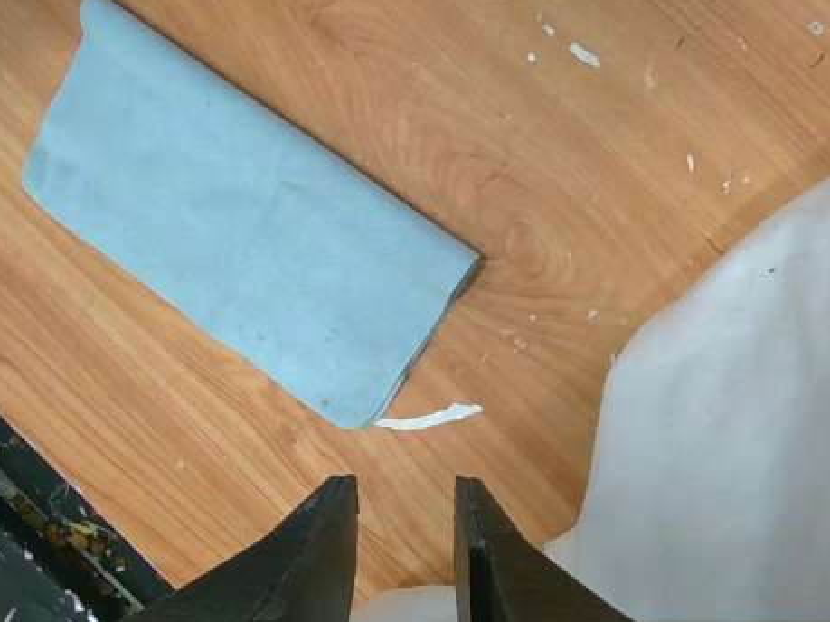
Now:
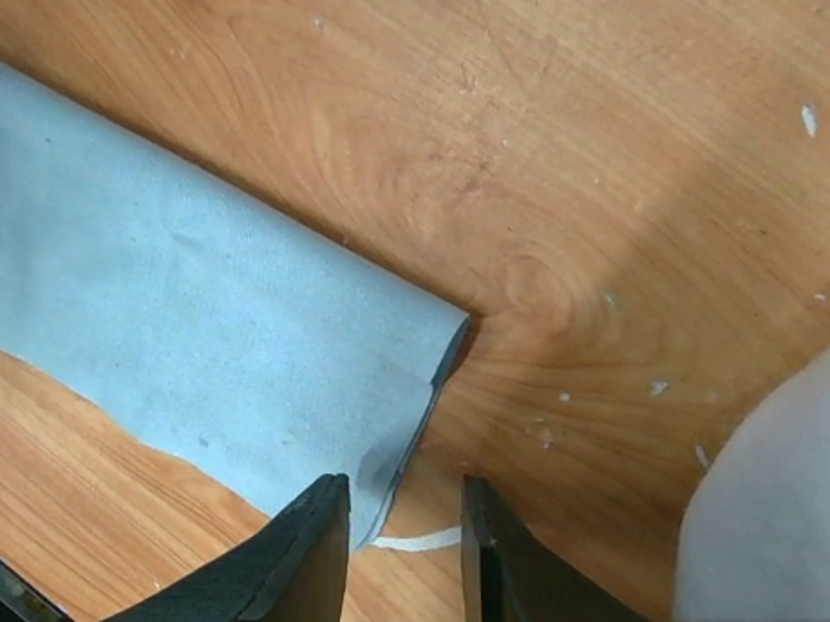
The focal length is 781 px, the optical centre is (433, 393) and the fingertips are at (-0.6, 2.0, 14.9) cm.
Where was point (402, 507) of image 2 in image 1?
[404, 394]
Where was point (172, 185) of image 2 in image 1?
[292, 147]
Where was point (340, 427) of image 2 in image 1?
[373, 329]
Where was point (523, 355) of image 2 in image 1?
[510, 287]
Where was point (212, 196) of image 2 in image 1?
[319, 157]
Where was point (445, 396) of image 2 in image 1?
[452, 313]
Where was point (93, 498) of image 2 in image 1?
[143, 386]
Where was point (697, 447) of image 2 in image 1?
[610, 355]
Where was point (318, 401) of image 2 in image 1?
[360, 310]
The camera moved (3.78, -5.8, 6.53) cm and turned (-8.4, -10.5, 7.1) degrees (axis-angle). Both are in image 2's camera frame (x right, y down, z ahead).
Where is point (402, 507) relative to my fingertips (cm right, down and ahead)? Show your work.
In image 1: (404, 394)
Lens distortion: small
With the camera's turn undone = (404, 394) rotated by (8.4, 10.5, -7.1) degrees = (541, 273)
Shift in y = 273 - 507 = -234 px
Pixels from centre = 273 - 393 = -120 px
Depth = (focal length * move down - pixels from centre * move ahead) / shift = (781 * (-5.8) - (-120) * 6.53) / (-234) = (-4529.8 - (-783.6)) / (-234) = -3746.2 / (-234) = 16.0 cm
Right of the camera = (x - centre x) * depth / focal length = (402 - 433) * 16.0 / 781 = -0.6 cm
Down from the camera = (y - centre y) * depth / focal length = (507 - 393) * 16.0 / 781 = 2.3 cm
From the fingertips = (right, down, depth) - fingertips = (-0.6, 2.3, 16.0) - (-0.6, 2.0, 14.9) = (0.0, 0.3, 1.1) cm
Would closing now pinch that exact spot? maybe
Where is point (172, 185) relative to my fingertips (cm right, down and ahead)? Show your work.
In image 1: (292, 147)
Lens distortion: small
With the camera's turn undone = (292, 147) rotated by (8.4, 10.5, -7.1) degrees = (395, 32)
Shift in x = 395 - 172 = 223 px
Pixels from centre = 395 - 433 = -38 px
Depth = (focal length * move right - pixels from centre * move ahead) / shift = (781 * 3.78 - (-38) * 6.53) / 223 = (2952.18 - (-248.14)) / 223 = 3200.32 / 223 = 14.4 cm
Right of the camera = (x - centre x) * depth / focal length = (172 - 433) * 14.4 / 781 = -4.8 cm
Down from the camera = (y - centre y) * depth / focal length = (185 - 393) * 14.4 / 781 = -3.8 cm
From the fingertips = (right, down, depth) - fingertips = (-4.8, -3.8, 14.4) - (-0.6, 2.0, 14.9) = (-4.2, -5.8, -0.5) cm
Would closing now pinch that exact spot? no
